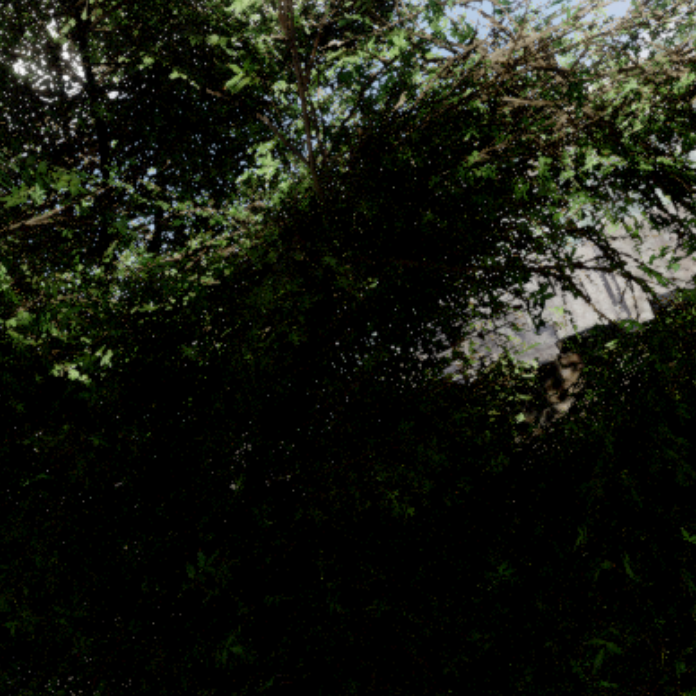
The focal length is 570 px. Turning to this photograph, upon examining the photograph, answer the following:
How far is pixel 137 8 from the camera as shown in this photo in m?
4.14

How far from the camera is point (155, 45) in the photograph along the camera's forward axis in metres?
4.08

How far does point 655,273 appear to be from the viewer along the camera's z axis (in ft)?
7.61

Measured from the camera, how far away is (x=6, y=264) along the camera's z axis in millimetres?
1350

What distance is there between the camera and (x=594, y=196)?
2.49 metres

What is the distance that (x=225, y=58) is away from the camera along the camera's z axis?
4236mm

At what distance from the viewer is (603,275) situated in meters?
38.3

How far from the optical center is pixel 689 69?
267 cm

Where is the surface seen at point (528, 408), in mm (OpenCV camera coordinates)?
(2545, 798, 8383)

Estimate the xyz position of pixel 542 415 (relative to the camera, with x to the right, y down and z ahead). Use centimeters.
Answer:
(273, 89, 834)

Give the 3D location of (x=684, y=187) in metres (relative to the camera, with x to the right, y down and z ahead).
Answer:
(1.51, -0.73, 2.55)

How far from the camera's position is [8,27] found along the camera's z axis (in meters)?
3.70
